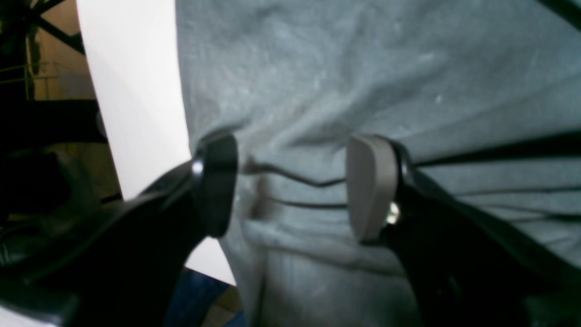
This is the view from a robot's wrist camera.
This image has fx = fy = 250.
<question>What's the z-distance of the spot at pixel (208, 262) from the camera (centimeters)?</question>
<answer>Roughly 18.3 cm from the viewpoint.</answer>
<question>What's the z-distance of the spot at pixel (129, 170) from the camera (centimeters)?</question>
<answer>Roughly 19.0 cm from the viewpoint.</answer>
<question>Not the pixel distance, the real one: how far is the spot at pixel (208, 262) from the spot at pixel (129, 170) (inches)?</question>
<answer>approx 3.7 in</answer>
